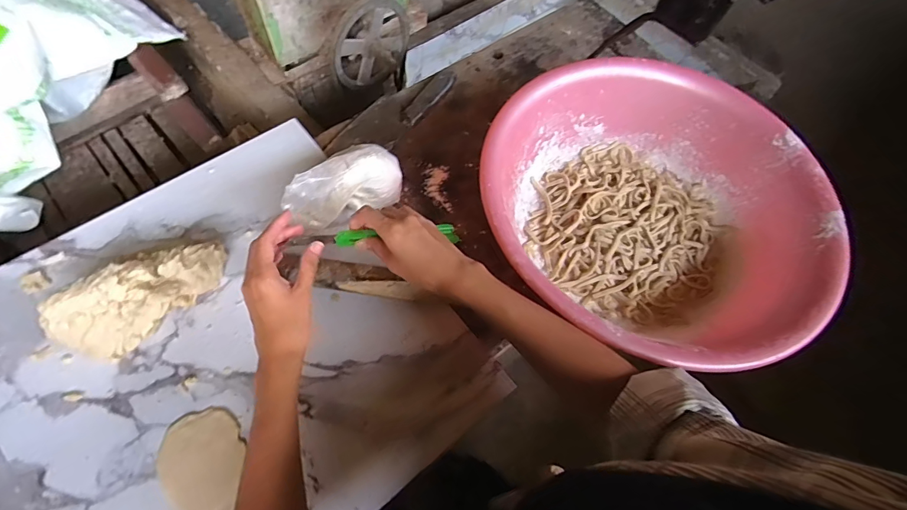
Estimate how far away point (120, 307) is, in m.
0.433
